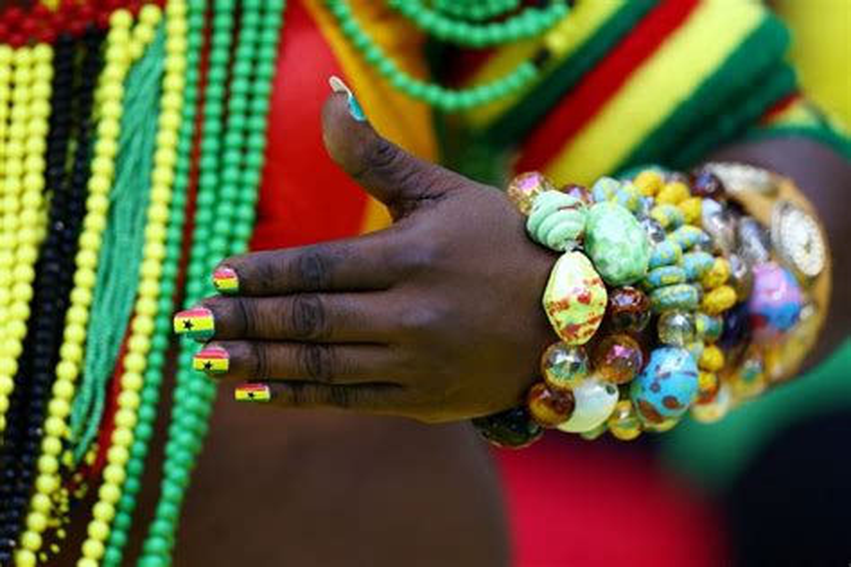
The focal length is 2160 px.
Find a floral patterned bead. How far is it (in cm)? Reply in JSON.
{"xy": [618, 357], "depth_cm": 101.8}
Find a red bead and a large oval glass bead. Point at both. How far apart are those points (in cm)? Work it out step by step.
Red bead: pixel (550, 404), depth ≈ 101.6 cm
Large oval glass bead: pixel (575, 298), depth ≈ 98.8 cm
Offset in the image plane ≈ 5.1 cm
Depth offset = 101.6 − 98.8 = 2.8 cm
Total distance = √(offset in the image plane² + depth offset²) = √(5.1² + 2.8²) = 5.8 cm
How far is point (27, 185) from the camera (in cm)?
111.0
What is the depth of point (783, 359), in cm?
117.4
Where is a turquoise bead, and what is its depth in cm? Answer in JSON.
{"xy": [616, 244], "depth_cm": 100.5}
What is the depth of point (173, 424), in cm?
111.2
